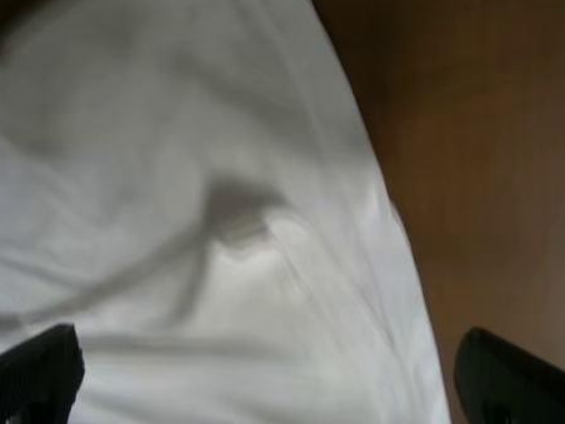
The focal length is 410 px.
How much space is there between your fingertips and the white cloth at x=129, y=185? 17.4 cm.
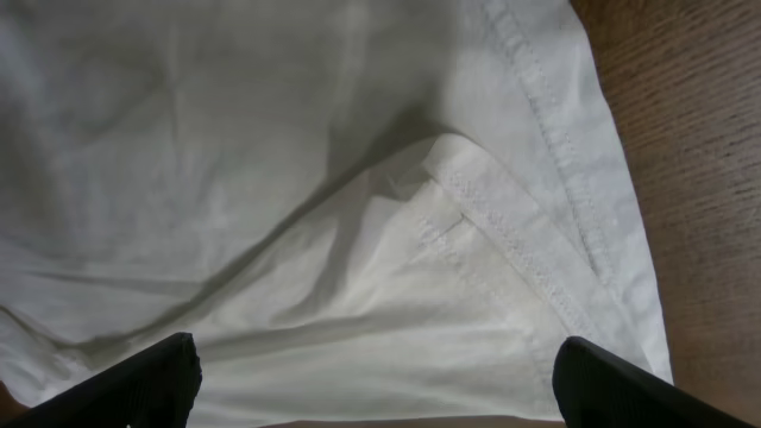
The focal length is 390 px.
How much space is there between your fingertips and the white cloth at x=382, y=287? 9.6 cm.
